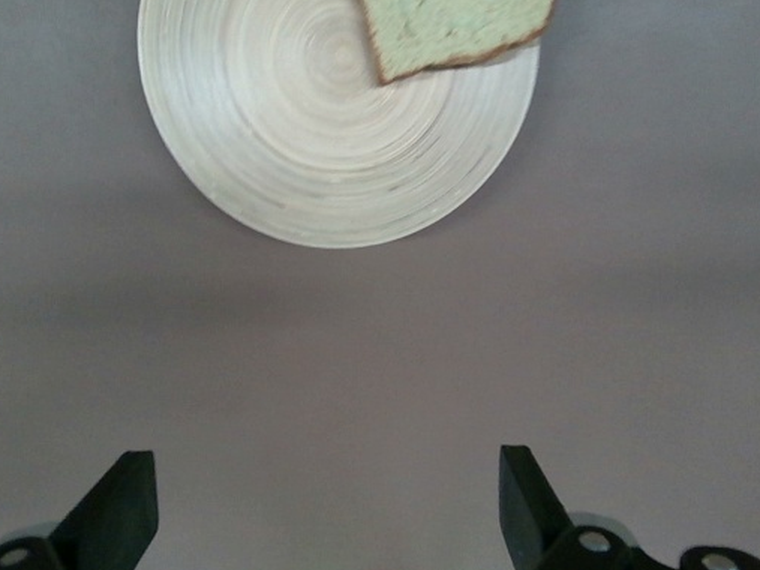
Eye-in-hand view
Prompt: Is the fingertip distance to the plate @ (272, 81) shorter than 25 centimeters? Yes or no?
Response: no

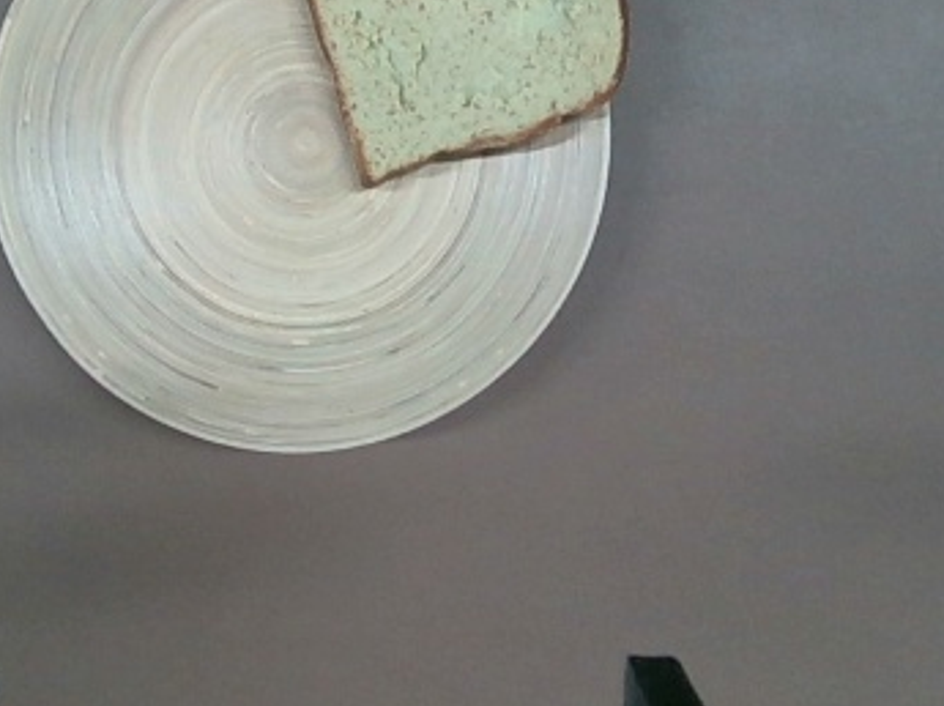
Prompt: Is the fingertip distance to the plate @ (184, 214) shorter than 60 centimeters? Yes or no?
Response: yes

